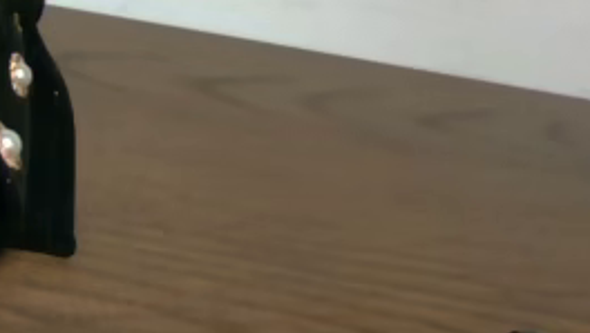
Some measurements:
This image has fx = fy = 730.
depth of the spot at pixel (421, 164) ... 0.57 metres.
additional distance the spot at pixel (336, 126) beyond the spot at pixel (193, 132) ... 0.08 metres.
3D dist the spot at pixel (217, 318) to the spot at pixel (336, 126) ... 0.25 metres.
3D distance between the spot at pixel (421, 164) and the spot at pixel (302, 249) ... 0.17 metres.
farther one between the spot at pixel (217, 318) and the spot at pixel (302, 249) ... The spot at pixel (302, 249).
